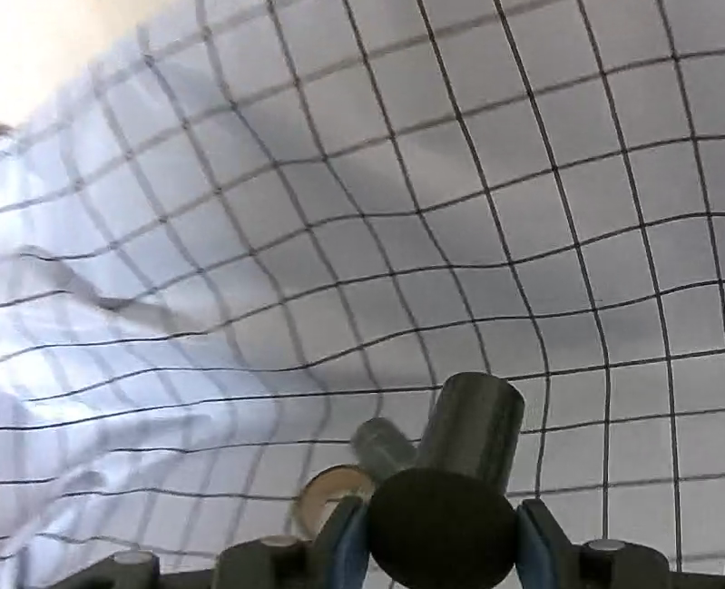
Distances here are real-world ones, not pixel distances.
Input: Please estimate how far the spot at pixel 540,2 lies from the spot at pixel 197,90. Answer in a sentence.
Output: It's about 15.6 centimetres.
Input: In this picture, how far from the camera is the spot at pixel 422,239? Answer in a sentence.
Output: I'd say 31.8 centimetres.
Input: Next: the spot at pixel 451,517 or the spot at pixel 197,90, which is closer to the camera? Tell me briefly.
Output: Closer: the spot at pixel 451,517
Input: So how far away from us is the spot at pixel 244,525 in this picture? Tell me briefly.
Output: About 36.7 centimetres.
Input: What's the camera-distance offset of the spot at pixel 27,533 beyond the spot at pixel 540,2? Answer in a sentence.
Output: The spot at pixel 27,533 is farther by 15.1 centimetres.
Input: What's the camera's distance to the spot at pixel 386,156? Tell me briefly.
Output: Roughly 29.9 centimetres from the viewpoint.
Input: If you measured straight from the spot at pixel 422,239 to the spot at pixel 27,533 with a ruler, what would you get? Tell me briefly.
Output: About 32.5 centimetres, straight-line.
